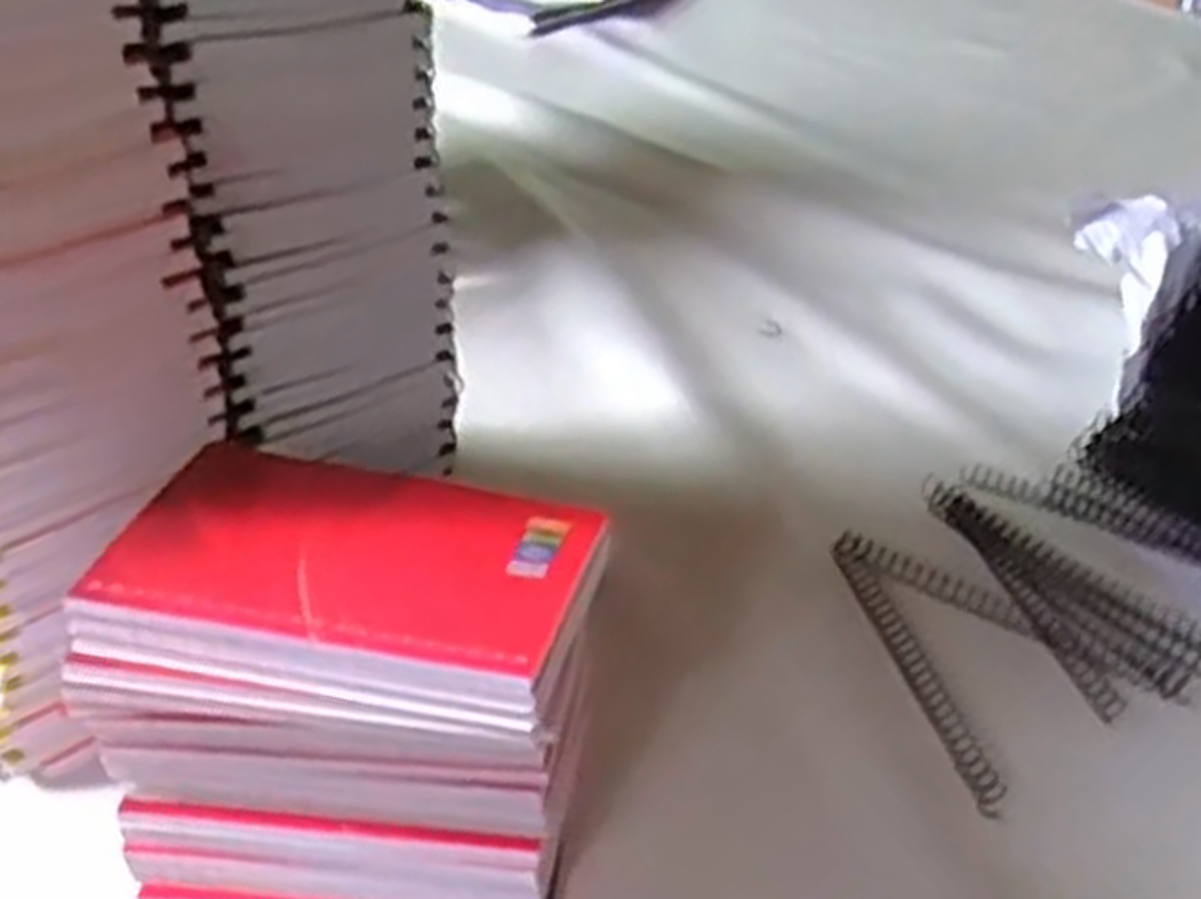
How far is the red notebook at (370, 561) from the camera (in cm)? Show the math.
Endpoints: (113, 540), (569, 616)
True span ≈ 13.7 cm
Span in pixels = √((569 - 113)² + (616 - 540)²) = 462 px
Focal length ≈ 1420 px
Depth = focal length × true span / span in pixels = 1420 × 13.7 / 462 = 42.1 cm
